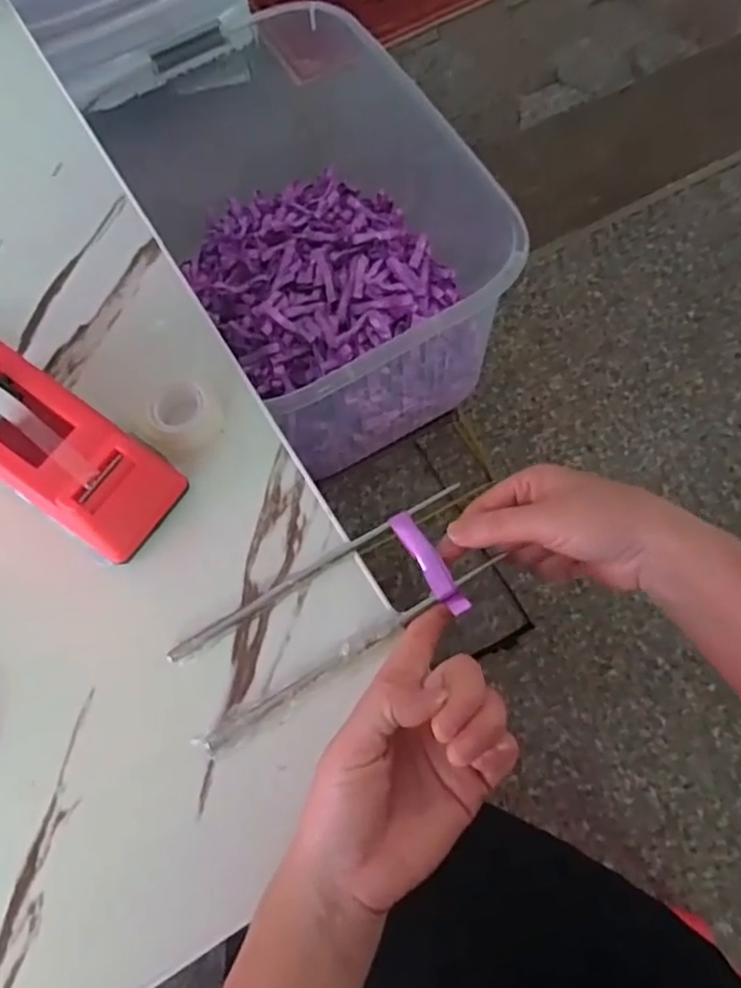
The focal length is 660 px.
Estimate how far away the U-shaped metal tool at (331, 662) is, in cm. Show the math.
Opposite edges: (197, 742), (503, 556)
Physical size across the line of sight ≈ 19.3 cm
Size in the image = √((503 - 197)² + (742 - 556)²) = 358 px
Distance = focal length · physical size / size in the image = 660 · 19.3 / 358 = 35.6 cm
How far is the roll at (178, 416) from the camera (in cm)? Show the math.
Opposite edges: (144, 417), (223, 417)
Physical size across the line of sight ≈ 4.7 cm
Size in the image = 223 - 144 = 79 px
Distance = focal length · physical size / size in the image = 660 · 4.7 / 79 = 39.3 cm
